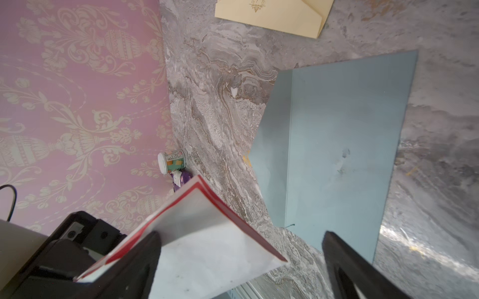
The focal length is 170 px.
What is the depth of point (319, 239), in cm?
22.7
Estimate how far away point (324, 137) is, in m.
0.198
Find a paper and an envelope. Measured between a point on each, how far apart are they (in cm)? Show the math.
Paper: at (323, 152), depth ≈ 20.3 cm
Envelope: at (295, 17), depth ≈ 19.8 cm
Difference across the image ≈ 15.3 cm
Depth difference = 20.3 - 19.8 = 0.5 cm
Straight-line distance = sqrt(difference across the image^2 + depth difference^2) = sqrt(15.3^2 + 0.5^2) = 15.3 cm
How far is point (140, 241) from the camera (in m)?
0.083
